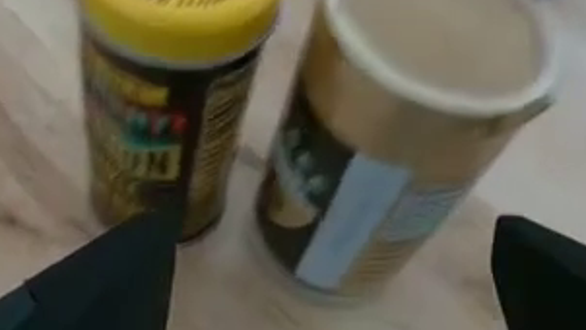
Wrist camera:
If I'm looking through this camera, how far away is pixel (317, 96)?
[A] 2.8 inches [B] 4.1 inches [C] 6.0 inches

[C] 6.0 inches

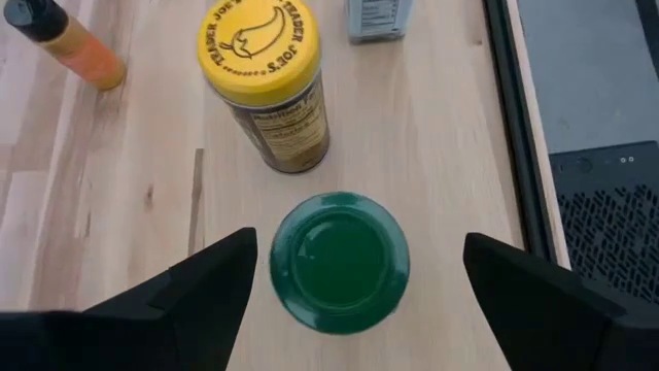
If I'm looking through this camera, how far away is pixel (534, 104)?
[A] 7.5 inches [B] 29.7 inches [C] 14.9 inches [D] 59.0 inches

[C] 14.9 inches

